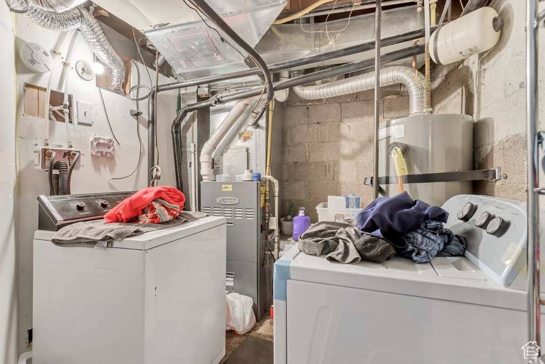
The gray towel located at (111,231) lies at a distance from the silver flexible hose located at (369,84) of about 4.8 feet.
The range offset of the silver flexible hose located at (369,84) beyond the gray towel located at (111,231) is 2.1 feet.
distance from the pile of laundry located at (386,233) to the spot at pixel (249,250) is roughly 3.7 feet
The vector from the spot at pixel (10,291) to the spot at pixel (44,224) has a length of 1.1 feet.
